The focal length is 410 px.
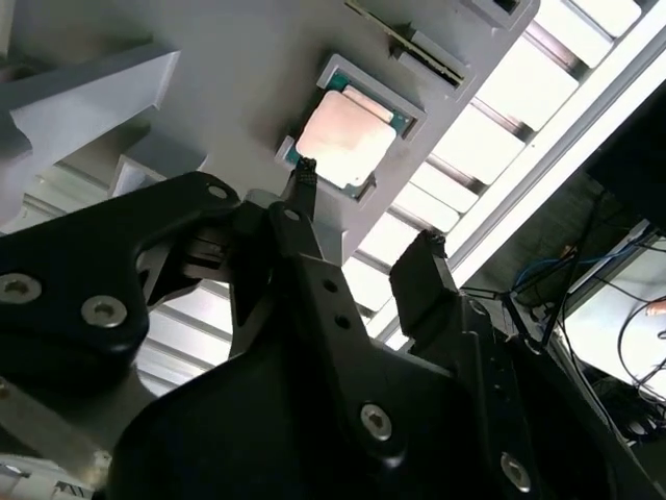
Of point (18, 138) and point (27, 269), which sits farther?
point (18, 138)

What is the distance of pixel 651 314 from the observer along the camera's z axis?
122.4 cm

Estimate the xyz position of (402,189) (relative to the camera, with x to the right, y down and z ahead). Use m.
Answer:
(0.043, -0.035, 0.248)

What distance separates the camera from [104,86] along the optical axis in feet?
0.500

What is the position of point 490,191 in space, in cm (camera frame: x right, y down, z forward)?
(9.8, -3.5, 25.5)

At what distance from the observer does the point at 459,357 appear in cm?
9.7

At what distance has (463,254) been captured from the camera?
281 millimetres

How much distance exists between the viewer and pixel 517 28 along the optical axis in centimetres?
19.9

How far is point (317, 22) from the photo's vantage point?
201 mm

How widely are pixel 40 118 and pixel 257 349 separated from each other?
103 mm

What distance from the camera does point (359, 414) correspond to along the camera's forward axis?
2.48 inches

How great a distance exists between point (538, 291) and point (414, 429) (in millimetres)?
1384

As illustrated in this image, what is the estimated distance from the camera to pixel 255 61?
0.693 ft

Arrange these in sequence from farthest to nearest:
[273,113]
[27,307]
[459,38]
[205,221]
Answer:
[273,113] → [459,38] → [205,221] → [27,307]

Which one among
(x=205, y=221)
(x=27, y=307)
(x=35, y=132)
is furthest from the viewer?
(x=35, y=132)

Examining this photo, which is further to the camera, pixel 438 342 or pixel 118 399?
pixel 438 342

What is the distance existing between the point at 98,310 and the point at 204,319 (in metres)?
0.260

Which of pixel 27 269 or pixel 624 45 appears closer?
pixel 27 269

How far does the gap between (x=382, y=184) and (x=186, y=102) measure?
11.9 cm

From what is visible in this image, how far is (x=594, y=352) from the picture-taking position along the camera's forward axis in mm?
1321

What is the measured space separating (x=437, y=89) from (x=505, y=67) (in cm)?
3.8

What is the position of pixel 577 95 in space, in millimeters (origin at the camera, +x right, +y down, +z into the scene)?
(134, -83, 223)
